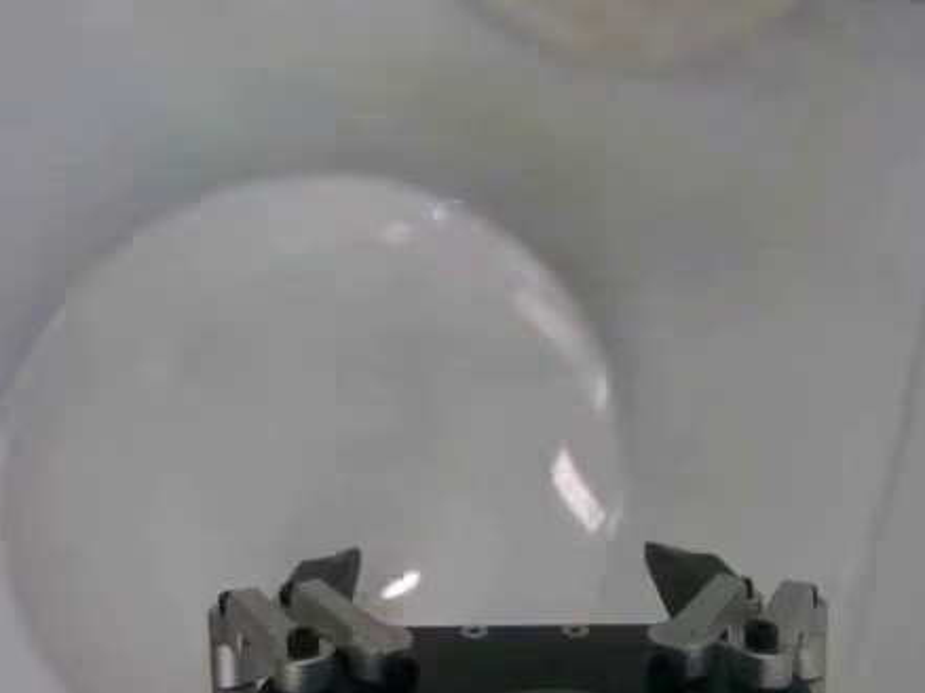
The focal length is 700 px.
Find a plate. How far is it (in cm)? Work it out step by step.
Pixel: (281, 425)
Endpoints: (5, 538), (594, 342)
Apparent size = √((594 − 5)² + (538 − 342)²) = 621 px
Real size ≈ 30.3 cm
Depth = focal length × real size / apparent size = 700 × 30.3 / 621 = 34.2 cm
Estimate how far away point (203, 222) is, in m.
0.325
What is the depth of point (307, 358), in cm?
35.5
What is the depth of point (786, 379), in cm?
44.9
